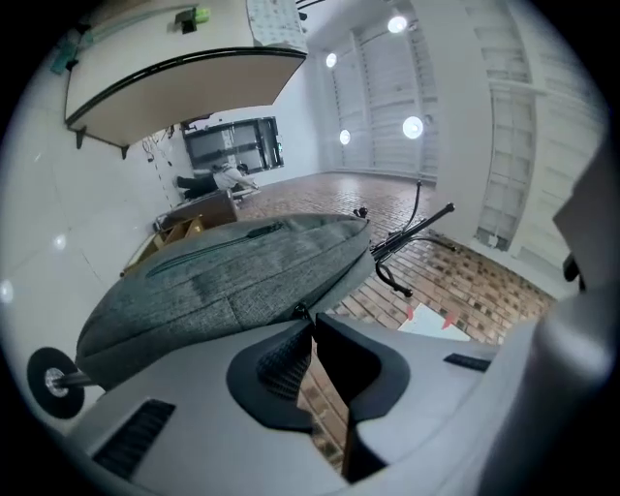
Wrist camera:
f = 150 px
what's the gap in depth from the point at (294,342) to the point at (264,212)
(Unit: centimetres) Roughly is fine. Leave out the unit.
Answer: 206
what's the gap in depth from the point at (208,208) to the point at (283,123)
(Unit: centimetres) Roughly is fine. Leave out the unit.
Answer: 262
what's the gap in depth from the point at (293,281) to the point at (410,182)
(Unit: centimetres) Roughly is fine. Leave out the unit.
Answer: 262
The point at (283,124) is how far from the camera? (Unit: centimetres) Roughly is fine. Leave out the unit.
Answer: 409
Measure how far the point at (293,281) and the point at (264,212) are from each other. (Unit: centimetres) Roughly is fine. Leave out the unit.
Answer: 220
